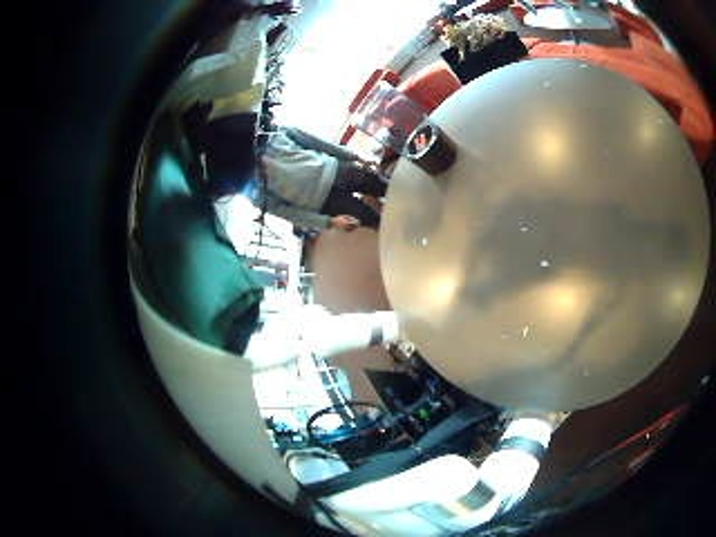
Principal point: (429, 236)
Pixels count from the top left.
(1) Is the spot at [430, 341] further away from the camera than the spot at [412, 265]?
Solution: No.
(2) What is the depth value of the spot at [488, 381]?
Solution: Roughly 25 cm.
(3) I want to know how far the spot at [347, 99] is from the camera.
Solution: Roughly 299 cm.
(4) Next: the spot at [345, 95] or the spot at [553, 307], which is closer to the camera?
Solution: The spot at [553, 307].
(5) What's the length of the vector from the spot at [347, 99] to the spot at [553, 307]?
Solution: Roughly 486 cm.
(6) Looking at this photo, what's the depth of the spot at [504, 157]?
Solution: Roughly 33 cm.
